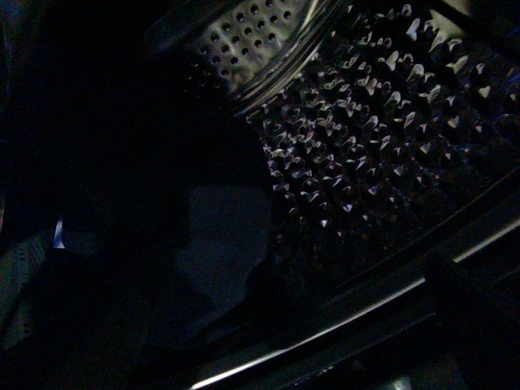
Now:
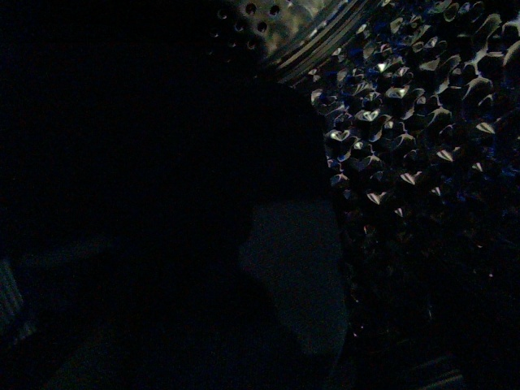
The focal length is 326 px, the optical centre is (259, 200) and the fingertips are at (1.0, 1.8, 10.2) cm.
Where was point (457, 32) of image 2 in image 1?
[357, 81]
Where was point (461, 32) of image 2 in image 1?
[360, 80]
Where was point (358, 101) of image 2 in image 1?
[296, 128]
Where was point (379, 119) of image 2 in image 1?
[310, 141]
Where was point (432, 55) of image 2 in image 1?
[343, 96]
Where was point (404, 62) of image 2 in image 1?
[326, 100]
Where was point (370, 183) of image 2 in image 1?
[303, 186]
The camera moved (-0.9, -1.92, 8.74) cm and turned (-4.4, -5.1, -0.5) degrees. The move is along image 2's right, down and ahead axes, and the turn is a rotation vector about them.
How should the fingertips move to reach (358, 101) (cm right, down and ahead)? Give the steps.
In image 1: (296, 128)
Lens distortion: small
With the camera's turn undone = (296, 128) rotated by (4.4, 5.1, 0.5) degrees = (328, 100)
Parallax in x = 328 − 358 = -30 px
Pixels from centre = 328 − 259 = 69 px
Depth = (focal length × move right − pixels from centre × move ahead) / parallax = (326 × (-0.9) − 69 × 8.74) / (-30) = (-293.4 − 603.06) / (-30) = -896.46 / (-30) = 29.9 cm
Right of the camera = (x − centre x) × depth / focal length = (358 − 259) × 29.9 / 326 = 9.1 cm
Down from the camera = (y − centre y) × depth / focal length = (101 − 200) × 29.9 / 326 = -9.1 cm
Offset = (right, down, depth) − fingertips = (9.1, -9.1, 29.9) − (1.0, 1.8, 10.2) = (8.1, -10.9, 19.7) cm
Between the fingers? no
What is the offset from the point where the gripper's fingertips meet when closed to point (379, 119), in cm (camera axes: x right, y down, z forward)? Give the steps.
In image 1: (310, 141)
Lens distortion: small
With the camera's turn undone = (310, 141) rotated by (4.4, 5.1, 0.5) degrees = (342, 114)
Parallax in x = 342 − 379 = -37 px
Pixels from centre = 342 − 259 = 83 px
Depth = (focal length × move right − pixels from centre × move ahead) / parallax = (326 × (-0.9) − 83 × 8.74) / (-37) = (-293.4 − 725.42) / (-37) = -1018.82 / (-37) = 27.5 cm
Right of the camera = (x − centre x) × depth / focal length = (379 − 259) × 27.5 / 326 = 10.1 cm
Down from the camera = (y − centre y) × depth / focal length = (119 − 200) × 27.5 / 326 = -6.8 cm
Offset = (right, down, depth) − fingertips = (10.1, -6.8, 27.5) − (1.0, 1.8, 10.2) = (9.1, -8.6, 17.3) cm
Between the fingers? no
